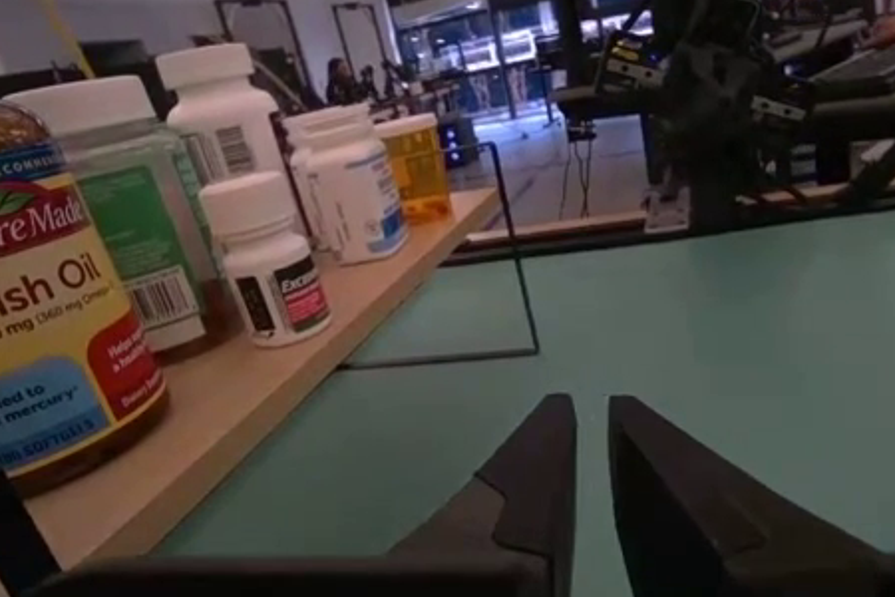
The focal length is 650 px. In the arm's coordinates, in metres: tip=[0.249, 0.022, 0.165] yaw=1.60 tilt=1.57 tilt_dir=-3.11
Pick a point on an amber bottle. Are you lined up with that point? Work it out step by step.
Amber bottle: at (0, 309)
Going straight down, the gripper lands: below the image
Gap right in the image: about -0.151 m
Gap up in the image: about 0.065 m
Image right, in the arm's axes = (cos(yaw), sin(yaw)) = (cos(1.60), sin(1.60)) = (-0.029, 1.000)
Image up, in the arm's axes = (-sin(yaw), cos(yaw)) = (-1.000, -0.029)
Move = gap right * image right + gap up * image up = -0.151 * (-0.029, 1.000) + 0.065 * (-1.000, -0.029) = (-0.061, -0.153) m
Goal = tip + move = (0.249, 0.022) + (-0.061, -0.153) = (0.188, -0.131) m
Distance to move = sqrt((-0.061)^2 + (-0.153)^2) = 0.165 m
Lined up (within 0.02 m)? 0.165 >= 0.02, so no
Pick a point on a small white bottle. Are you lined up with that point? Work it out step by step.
Small white bottle: at (269, 259)
Going straight down, the gripper lands: below the image
Gap right in the image: about -0.118 m
Gap up in the image: about 0.154 m
Image right, in the arm's axes = (cos(yaw), sin(yaw)) = (cos(1.60), sin(1.60)) = (-0.029, 1.000)
Image up, in the arm's axes = (-sin(yaw), cos(yaw)) = (-1.000, -0.029)
Move = gap right * image right + gap up * image up = -0.118 * (-0.029, 1.000) + 0.154 * (-1.000, -0.029) = (-0.151, -0.122) m
Goal = tip + move = (0.249, 0.022) + (-0.151, -0.122) = (0.098, -0.100) m
Distance to move = sqrt((-0.151)^2 + (-0.122)^2) = 0.194 m
Lined up (within 0.02 m)? 0.194 >= 0.02, so no
